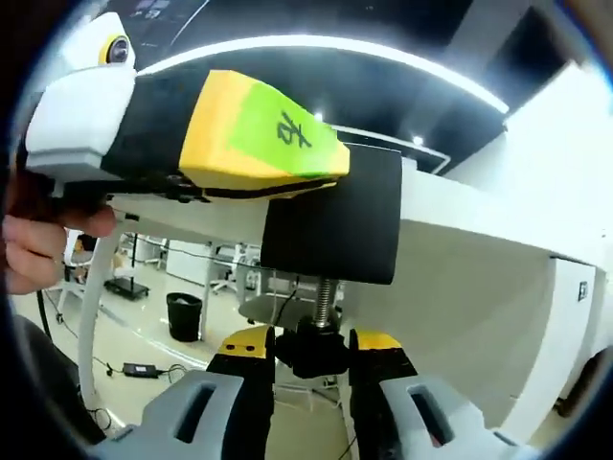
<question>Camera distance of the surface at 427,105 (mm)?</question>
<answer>2093 mm.</answer>
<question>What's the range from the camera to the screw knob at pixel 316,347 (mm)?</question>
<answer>85 mm.</answer>
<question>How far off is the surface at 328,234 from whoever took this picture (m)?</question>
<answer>0.07 m.</answer>
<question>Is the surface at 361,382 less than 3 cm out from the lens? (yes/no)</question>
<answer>No.</answer>
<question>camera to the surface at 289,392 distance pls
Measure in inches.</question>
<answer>29 in.</answer>
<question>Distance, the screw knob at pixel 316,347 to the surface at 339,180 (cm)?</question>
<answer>8 cm.</answer>
